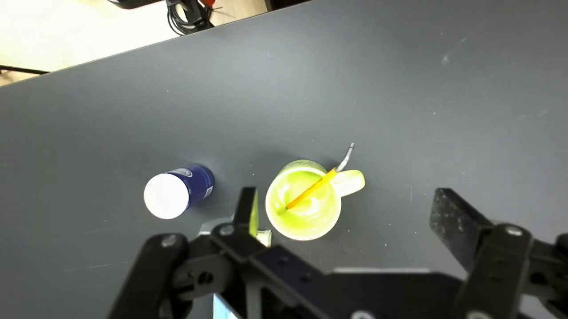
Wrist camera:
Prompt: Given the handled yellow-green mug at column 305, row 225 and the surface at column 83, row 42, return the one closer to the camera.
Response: the handled yellow-green mug at column 305, row 225

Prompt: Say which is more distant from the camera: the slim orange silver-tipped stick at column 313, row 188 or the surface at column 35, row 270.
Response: the surface at column 35, row 270

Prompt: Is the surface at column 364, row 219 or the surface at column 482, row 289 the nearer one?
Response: the surface at column 482, row 289

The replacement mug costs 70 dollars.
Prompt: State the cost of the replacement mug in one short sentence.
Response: The replacement mug costs 70 dollars.

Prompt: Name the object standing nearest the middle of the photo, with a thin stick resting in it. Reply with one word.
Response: Mug

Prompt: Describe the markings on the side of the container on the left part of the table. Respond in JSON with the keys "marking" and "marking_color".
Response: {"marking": "printed label markings", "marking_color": "white"}

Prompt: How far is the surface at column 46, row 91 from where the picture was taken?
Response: 479 millimeters

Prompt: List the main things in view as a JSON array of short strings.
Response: ["table", "mug", "thin stick", "container", "black cable", "gripper"]

